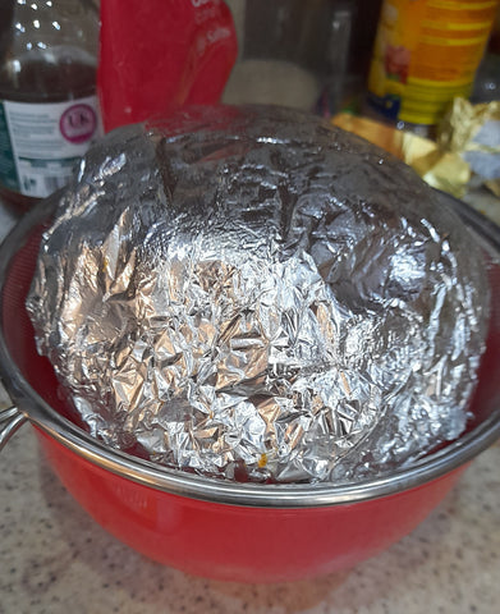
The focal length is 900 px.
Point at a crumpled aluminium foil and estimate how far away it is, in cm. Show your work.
Position in the image: (261, 298)
Endpoints: (42, 244), (480, 356)
Apparent size = √((480 − 42)² + (356 − 244)²) = 452 px
Physical size ≈ 18.5 cm
Distance from the camera = focal length × physical size ÷ apparent size = 900 × 18.5 ÷ 452 = 36.8 cm
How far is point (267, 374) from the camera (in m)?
0.357
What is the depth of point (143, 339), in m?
0.364
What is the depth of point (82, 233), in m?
0.387
